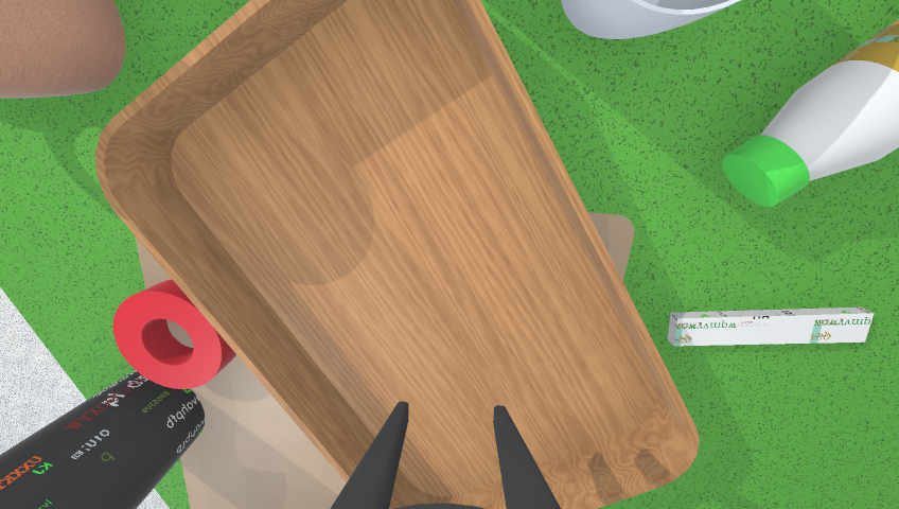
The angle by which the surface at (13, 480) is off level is 88 degrees.
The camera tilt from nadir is 18 degrees.
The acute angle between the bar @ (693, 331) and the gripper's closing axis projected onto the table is 5 degrees.
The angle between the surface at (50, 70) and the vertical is 6 degrees.
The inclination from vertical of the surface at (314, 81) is 90 degrees.
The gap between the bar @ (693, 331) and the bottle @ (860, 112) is 6.6 cm.
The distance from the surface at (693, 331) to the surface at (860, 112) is 11.9 cm.
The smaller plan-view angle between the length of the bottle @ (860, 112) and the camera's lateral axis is 39 degrees.
